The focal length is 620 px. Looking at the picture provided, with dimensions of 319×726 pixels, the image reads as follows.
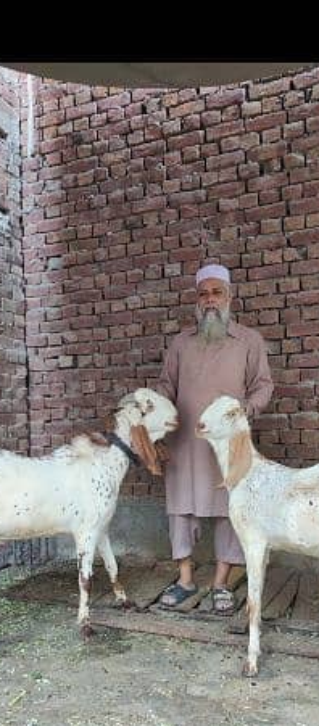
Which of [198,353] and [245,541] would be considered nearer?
[245,541]

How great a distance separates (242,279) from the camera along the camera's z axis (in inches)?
191

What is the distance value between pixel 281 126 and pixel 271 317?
1.39 m

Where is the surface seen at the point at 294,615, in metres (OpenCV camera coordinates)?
(0.79, 1.48, 3.54)

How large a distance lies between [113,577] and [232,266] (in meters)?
2.50

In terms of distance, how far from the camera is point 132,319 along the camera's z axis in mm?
5162

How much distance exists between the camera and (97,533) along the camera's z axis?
3462 millimetres

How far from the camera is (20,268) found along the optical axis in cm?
554

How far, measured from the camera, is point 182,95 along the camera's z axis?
5.18 meters

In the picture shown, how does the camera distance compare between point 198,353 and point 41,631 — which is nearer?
point 41,631

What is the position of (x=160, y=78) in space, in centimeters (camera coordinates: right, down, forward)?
(0, -154, 362)

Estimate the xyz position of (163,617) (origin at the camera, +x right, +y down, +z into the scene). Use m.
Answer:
(0.02, 1.53, 3.61)

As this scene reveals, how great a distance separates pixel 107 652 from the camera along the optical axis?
124 inches

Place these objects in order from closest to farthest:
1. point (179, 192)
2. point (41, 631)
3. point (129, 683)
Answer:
point (129, 683)
point (41, 631)
point (179, 192)

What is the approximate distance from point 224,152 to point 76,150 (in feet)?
4.28

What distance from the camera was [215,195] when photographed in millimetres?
5001

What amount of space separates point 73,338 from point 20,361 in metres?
0.51

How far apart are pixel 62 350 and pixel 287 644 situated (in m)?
3.13

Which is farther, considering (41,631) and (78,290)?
(78,290)

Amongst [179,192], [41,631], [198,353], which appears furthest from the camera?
[179,192]

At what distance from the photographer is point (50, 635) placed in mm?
3396

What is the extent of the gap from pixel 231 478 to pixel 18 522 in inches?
43.5

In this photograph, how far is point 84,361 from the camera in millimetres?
5307
